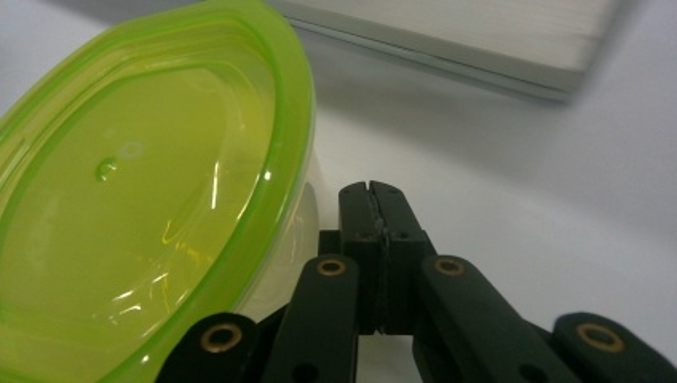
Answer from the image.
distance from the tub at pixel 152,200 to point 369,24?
The distance is about 12.1 centimetres.

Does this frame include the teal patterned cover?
nope

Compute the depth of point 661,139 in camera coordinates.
Depth: 11.6 centimetres.

